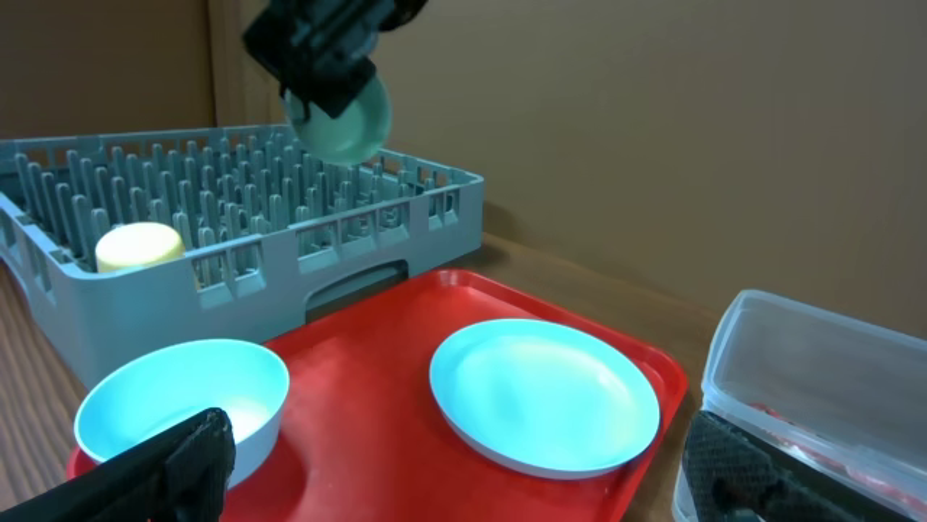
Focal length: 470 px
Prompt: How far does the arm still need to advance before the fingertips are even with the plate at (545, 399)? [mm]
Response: 234 mm

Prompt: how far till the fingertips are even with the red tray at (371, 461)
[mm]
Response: 160 mm

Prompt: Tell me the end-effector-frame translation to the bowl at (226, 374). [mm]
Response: left by 172 mm, down by 149 mm and forward by 205 mm

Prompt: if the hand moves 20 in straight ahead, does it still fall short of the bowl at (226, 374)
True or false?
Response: false

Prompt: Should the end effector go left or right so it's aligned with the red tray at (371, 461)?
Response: left

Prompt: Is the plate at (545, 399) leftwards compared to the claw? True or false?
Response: false

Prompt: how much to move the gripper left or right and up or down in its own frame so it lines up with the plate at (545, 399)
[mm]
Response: right by 70 mm and down by 195 mm

